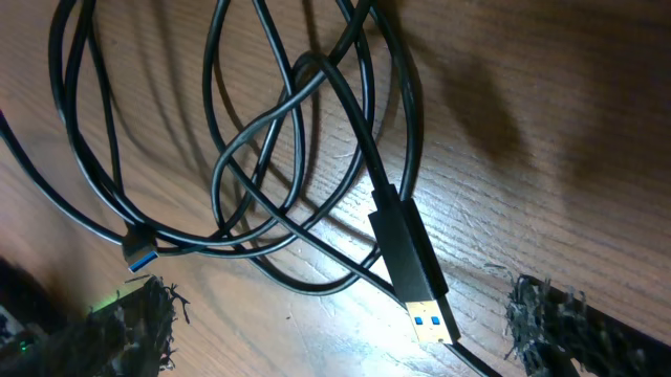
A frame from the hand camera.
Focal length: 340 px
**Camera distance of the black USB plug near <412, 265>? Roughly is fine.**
Roughly 10 cm.

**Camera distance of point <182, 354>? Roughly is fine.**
Roughly 26 cm.

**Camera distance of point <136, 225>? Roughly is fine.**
Roughly 17 cm.

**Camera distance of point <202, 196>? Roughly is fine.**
Roughly 20 cm.

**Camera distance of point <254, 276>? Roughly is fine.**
Roughly 20 cm.

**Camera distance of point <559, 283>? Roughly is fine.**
Roughly 13 cm.

